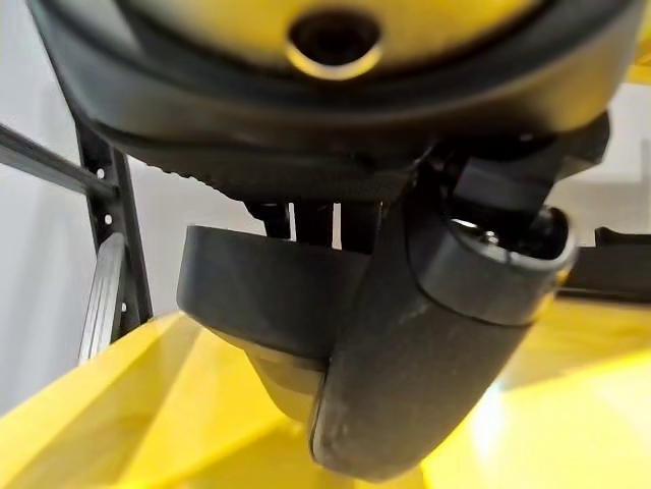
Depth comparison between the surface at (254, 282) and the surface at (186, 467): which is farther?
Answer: the surface at (186, 467)
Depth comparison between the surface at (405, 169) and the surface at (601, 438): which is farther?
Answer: the surface at (601, 438)
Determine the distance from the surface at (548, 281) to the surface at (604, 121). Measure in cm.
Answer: about 2.9 centimetres
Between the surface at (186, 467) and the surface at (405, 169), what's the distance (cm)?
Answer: about 13.2 centimetres
